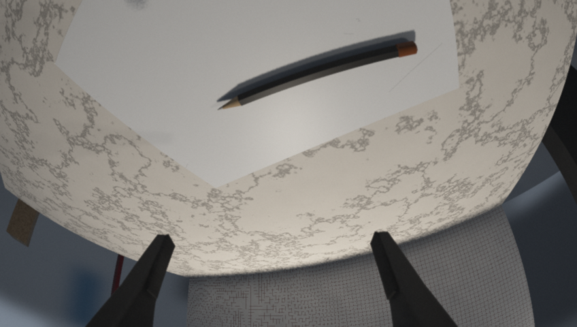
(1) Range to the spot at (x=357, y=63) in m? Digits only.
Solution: 0.119
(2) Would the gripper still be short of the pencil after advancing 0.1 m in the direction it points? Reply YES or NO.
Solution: NO
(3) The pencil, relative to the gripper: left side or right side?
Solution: right
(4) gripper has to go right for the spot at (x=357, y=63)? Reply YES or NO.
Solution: YES
